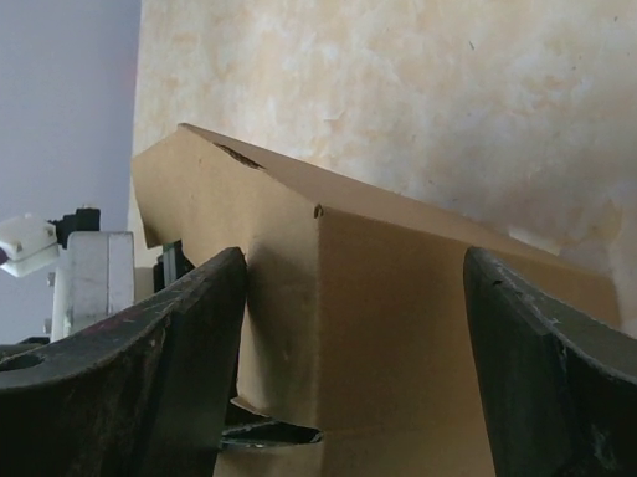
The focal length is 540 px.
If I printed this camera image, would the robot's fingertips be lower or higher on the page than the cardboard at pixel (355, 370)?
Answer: Higher
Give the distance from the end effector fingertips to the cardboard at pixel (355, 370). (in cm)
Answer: About 3.3 cm
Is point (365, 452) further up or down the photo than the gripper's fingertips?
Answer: Down
